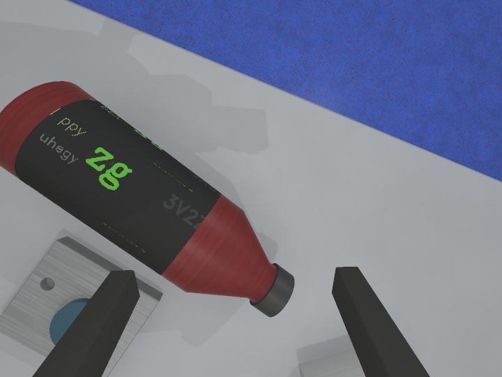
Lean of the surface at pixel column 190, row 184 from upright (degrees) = 37
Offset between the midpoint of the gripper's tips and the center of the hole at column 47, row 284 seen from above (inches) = 4.6
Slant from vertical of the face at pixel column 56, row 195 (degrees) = 48
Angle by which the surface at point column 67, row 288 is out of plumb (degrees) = 90
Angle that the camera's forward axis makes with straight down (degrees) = 8
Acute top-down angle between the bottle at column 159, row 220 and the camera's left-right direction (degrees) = 37
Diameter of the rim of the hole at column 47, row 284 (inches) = 0.3
